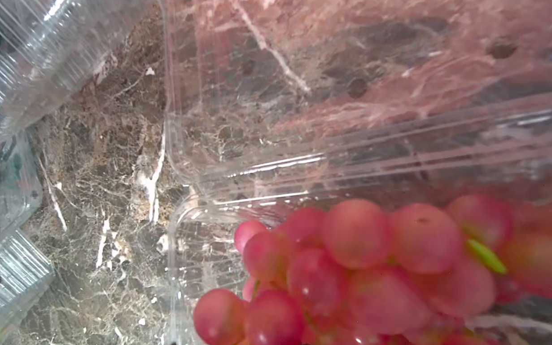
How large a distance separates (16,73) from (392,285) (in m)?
0.21

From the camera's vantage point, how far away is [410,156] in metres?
0.15

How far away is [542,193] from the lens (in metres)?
0.13

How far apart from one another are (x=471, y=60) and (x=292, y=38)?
8.6 cm

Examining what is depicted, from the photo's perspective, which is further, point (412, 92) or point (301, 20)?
point (301, 20)

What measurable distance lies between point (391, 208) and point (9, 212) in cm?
37.9

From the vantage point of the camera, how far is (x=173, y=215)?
20.4 centimetres

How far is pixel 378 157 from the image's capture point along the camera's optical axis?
15.7cm

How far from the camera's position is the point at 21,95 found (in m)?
0.17

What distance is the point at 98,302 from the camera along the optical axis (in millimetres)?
226

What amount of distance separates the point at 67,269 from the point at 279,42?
0.828ft

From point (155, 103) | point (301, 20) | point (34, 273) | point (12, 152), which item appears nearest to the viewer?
point (301, 20)

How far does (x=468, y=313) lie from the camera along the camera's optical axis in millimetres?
104

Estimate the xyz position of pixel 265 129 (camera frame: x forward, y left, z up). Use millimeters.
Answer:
(182, 8, 23)

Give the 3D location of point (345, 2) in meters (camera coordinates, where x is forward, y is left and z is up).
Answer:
(0.171, -0.035, 0.083)

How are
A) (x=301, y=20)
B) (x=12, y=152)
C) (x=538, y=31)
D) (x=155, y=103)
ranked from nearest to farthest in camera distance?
(x=538, y=31), (x=301, y=20), (x=155, y=103), (x=12, y=152)

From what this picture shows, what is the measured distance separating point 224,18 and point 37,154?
0.24 metres

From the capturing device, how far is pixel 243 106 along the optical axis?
189 millimetres

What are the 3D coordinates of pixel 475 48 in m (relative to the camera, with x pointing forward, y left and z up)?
(0.147, -0.084, 0.049)

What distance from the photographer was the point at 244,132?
18.7 cm

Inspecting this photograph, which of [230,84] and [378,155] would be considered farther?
[230,84]

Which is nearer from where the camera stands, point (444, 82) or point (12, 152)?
point (444, 82)

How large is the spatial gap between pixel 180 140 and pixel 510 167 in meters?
0.18
